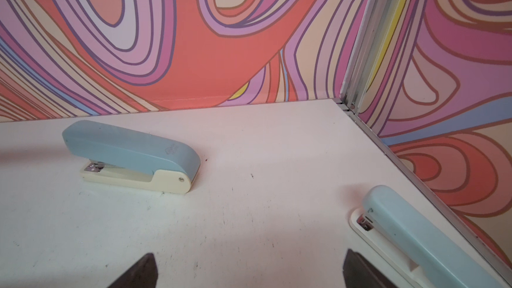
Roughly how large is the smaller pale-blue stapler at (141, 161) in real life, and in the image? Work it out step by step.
Real size ≈ 14.8 cm
Edge pixels: (66, 145), (196, 174)
Apparent size = √((196 − 66)² + (174 − 145)²) = 133 px
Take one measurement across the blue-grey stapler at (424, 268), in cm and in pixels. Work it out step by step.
Real size ≈ 4.8 cm
Edge pixels: (410, 284), (450, 239)
Apparent size = √((450 − 410)² + (284 − 239)²) = 60 px
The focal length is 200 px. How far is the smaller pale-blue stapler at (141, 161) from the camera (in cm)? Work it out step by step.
Distance from the camera = focal length × real size / apparent size = 200 × 14.8 / 133 = 22.3 cm
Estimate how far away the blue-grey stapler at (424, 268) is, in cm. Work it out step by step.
Distance from the camera = focal length × real size / apparent size = 200 × 4.8 / 60 = 16.0 cm
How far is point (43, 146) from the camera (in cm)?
30.3
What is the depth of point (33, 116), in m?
0.39
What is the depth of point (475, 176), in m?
0.25
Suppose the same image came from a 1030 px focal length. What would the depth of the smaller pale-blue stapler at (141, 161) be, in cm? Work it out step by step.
Distance from the camera = focal length × real size / apparent size = 1030 × 14.8 / 133 = 114.6 cm
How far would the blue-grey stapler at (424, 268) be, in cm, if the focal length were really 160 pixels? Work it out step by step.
Distance from the camera = focal length × real size / apparent size = 160 × 4.8 / 60 = 12.8 cm
